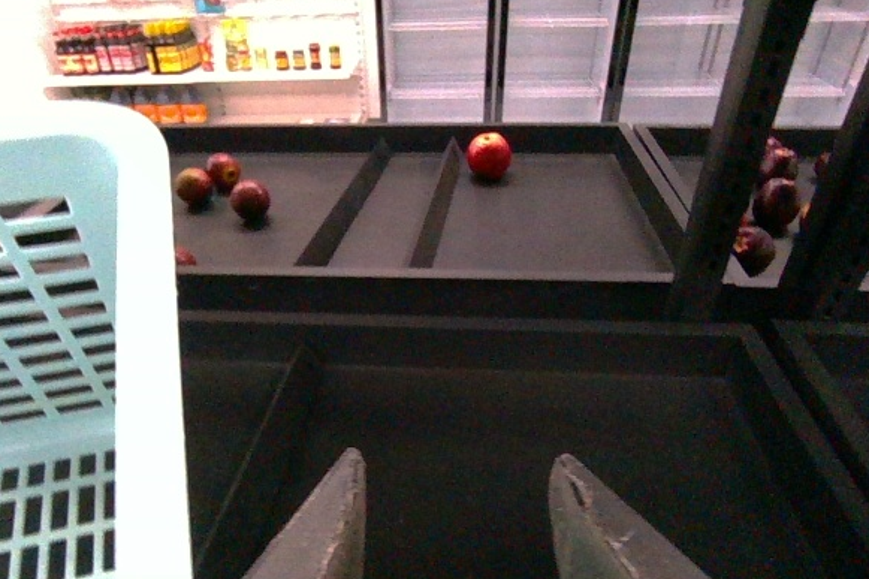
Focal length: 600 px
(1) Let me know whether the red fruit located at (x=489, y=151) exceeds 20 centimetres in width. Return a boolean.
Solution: False
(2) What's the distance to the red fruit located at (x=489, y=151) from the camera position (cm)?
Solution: About 127 centimetres
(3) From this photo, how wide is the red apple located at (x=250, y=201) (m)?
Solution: About 0.08 metres
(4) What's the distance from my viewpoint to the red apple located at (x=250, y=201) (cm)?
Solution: About 114 centimetres
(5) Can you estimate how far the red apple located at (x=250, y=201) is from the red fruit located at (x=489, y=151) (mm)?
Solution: About 512 millimetres
